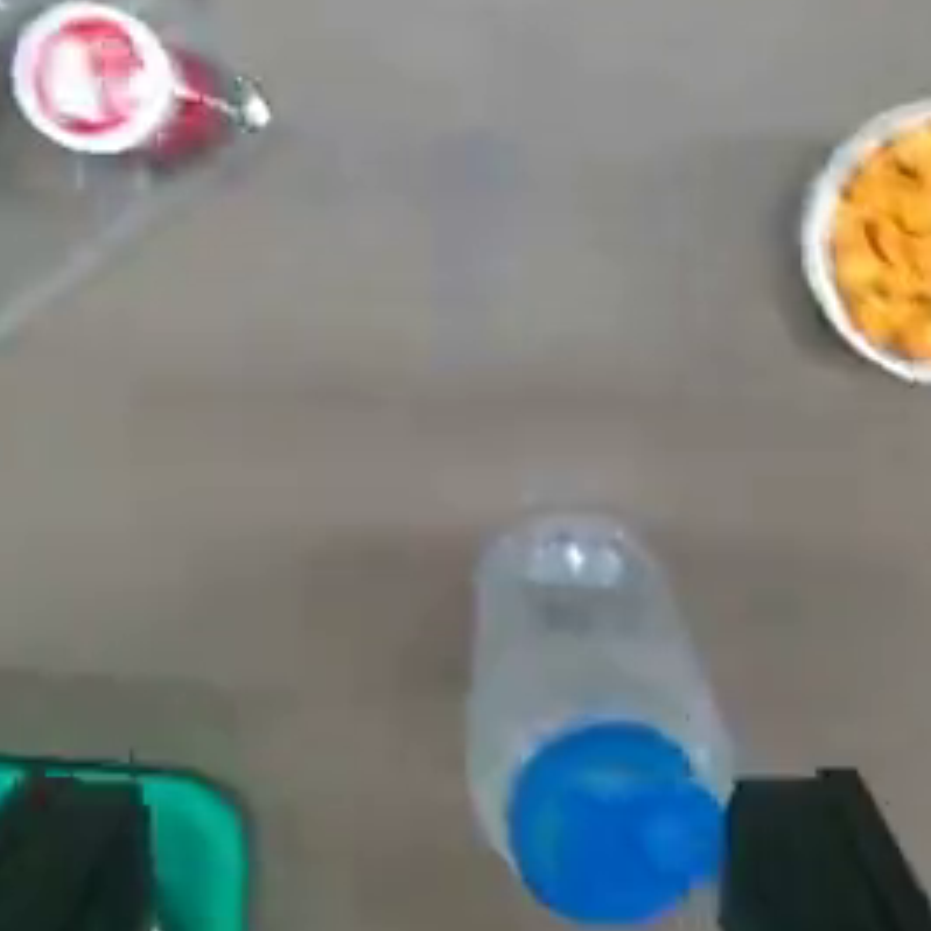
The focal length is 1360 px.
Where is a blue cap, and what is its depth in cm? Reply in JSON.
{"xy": [610, 813], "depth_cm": 40.4}
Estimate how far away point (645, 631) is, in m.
0.503
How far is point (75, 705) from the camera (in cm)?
65.4
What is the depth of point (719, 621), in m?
0.657
